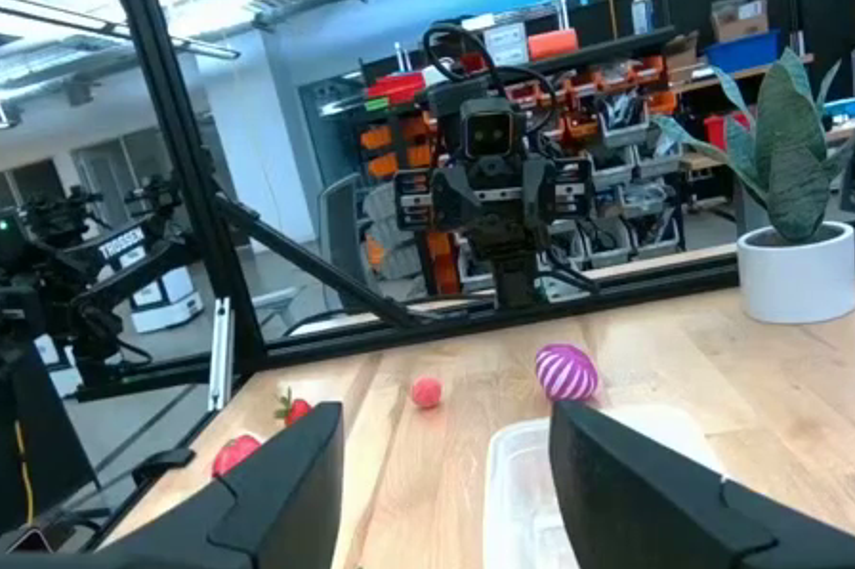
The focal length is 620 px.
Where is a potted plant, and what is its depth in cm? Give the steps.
Location: (796, 252)
Opposite edges: (781, 58), (785, 321)
Apparent size = sqrt((785 - 781)**2 + (321 - 58)**2) = 263 px
True size ~ 23.4 cm
Depth = focal length * true size / apparent size = 620 * 23.4 / 263 = 55.2 cm
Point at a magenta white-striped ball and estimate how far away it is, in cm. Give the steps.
Location: (567, 377)
Opposite edges: (537, 372), (596, 372)
Apparent size = 596 - 537 = 59 px
True size ~ 4.9 cm
Depth = focal length * true size / apparent size = 620 * 4.9 / 59 = 51.5 cm
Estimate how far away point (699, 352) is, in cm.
56.6
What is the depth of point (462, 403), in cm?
58.4
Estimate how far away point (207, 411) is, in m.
0.74
